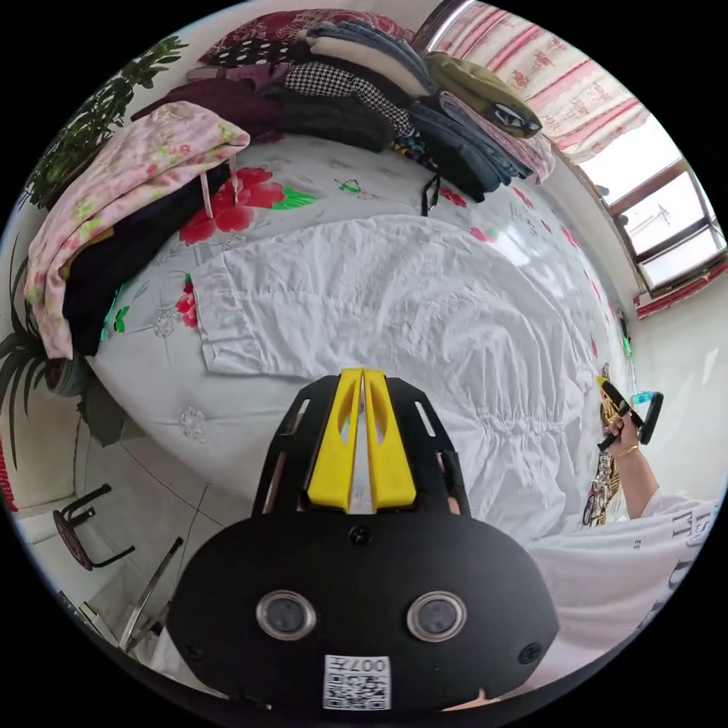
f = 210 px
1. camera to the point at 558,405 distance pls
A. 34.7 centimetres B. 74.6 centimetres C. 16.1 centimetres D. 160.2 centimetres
A
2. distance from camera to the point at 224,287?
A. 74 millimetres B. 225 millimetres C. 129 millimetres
B
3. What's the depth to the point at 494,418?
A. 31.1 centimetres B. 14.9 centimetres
A
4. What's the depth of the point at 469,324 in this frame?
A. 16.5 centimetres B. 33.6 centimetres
B
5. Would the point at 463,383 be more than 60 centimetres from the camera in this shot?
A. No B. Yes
A
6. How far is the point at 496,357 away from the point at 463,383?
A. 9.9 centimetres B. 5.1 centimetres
A
